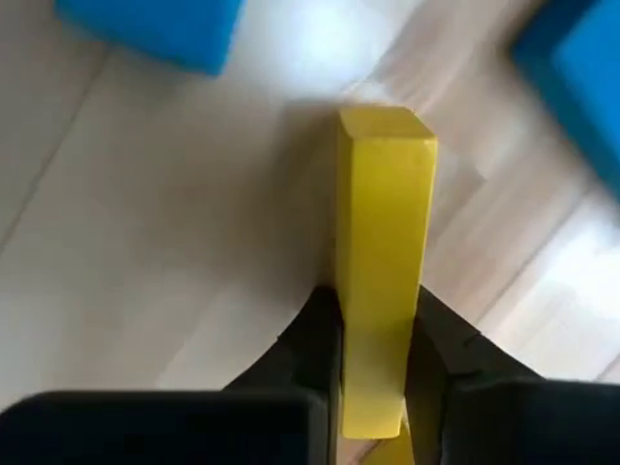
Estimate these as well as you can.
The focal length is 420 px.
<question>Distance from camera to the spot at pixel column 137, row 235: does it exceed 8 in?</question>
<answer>No.</answer>
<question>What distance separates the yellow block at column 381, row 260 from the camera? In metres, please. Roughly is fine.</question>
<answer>0.08 m.</answer>
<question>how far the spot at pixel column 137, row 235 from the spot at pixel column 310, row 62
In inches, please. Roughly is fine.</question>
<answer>2 in.</answer>
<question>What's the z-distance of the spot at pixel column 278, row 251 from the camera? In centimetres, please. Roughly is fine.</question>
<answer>10 cm.</answer>
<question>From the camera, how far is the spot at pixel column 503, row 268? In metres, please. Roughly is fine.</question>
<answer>0.13 m.</answer>
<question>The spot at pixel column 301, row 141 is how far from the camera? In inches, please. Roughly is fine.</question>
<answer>4 in.</answer>
